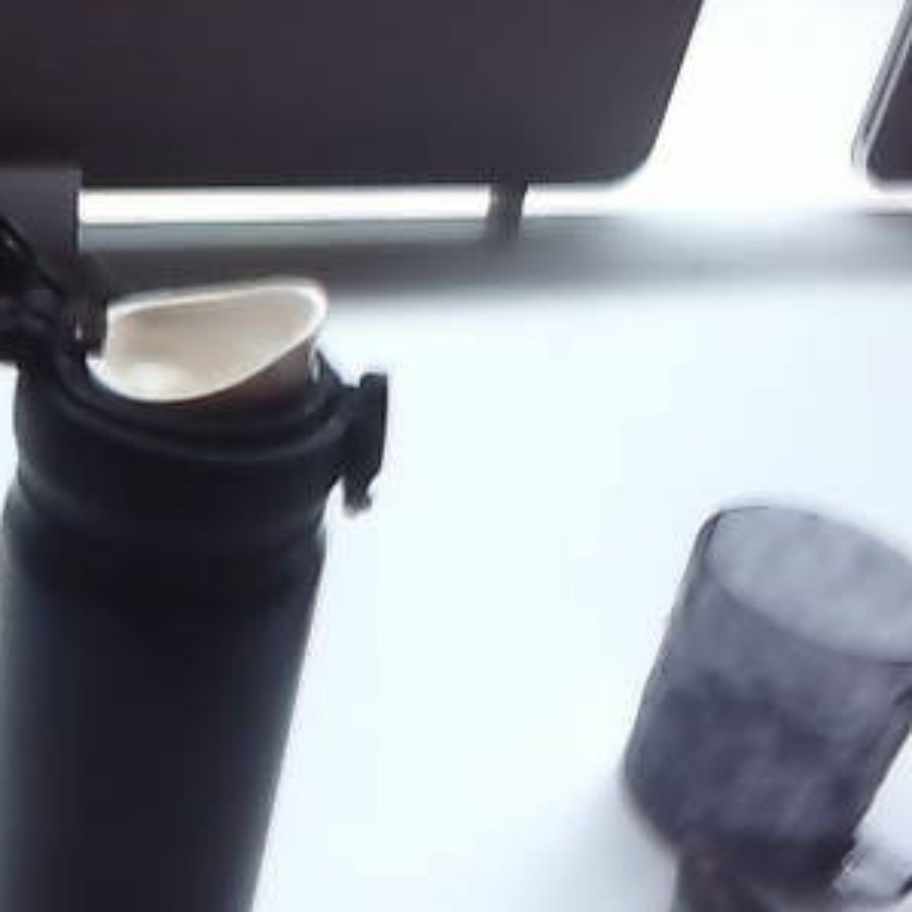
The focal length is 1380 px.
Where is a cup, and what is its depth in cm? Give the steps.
Position in the image: (803, 651)
Opposite edges: (780, 882), (893, 550)
Size in the image = sqrt((893 - 780)^2 + (882 - 550)^2) = 351 px
True size: about 10.7 cm
Depth = focal length * true size / size in the image = 1380 * 10.7 / 351 = 42.1 cm
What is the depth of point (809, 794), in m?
0.401
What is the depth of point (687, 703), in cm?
41.8
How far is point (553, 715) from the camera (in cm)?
48.4
